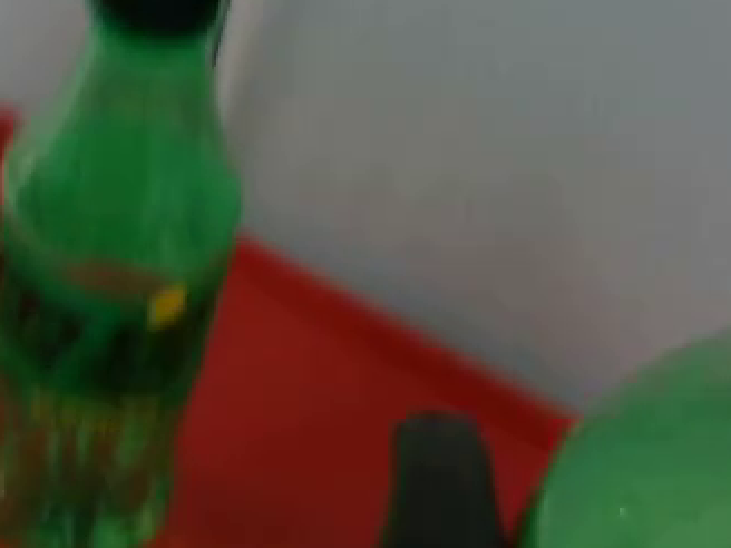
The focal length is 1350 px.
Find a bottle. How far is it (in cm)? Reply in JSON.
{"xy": [117, 186], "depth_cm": 33.6}
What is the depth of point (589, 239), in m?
0.486
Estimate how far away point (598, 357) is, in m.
0.519
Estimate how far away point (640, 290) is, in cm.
48.9
